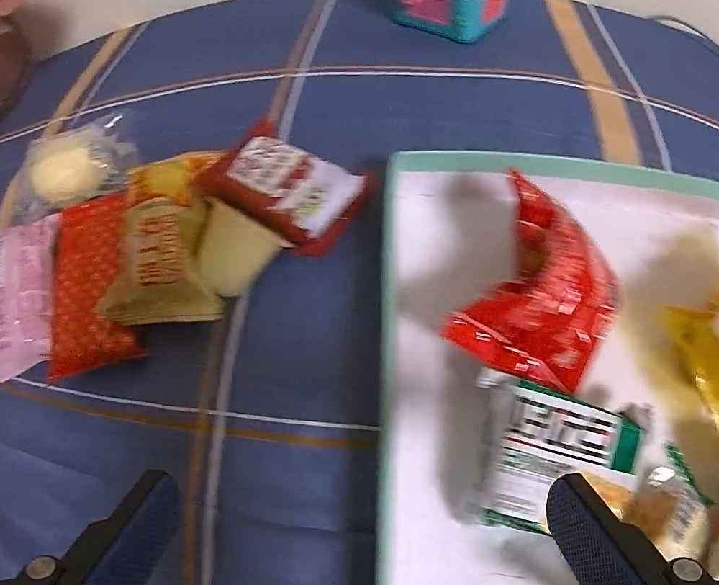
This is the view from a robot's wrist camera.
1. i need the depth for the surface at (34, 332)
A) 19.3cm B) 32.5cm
A
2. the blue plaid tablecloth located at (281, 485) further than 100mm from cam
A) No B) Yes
B
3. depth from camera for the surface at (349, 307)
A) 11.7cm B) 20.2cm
B
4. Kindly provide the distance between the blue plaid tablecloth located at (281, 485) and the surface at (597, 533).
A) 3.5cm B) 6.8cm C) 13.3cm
C
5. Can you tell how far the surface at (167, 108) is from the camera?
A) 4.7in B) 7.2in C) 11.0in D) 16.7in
C
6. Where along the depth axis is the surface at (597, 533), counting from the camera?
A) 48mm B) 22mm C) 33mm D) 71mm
D
